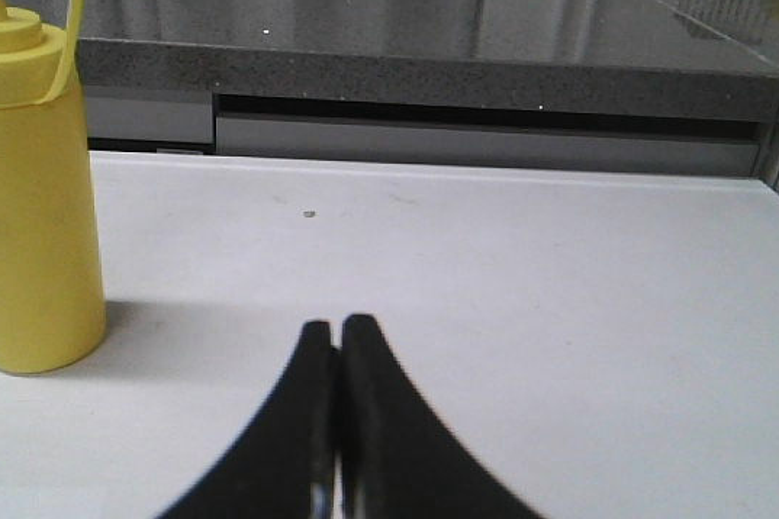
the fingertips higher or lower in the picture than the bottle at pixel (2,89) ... lower
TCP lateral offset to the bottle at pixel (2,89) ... left 5.6 in
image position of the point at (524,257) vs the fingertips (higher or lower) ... higher
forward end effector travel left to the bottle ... 7.5 in
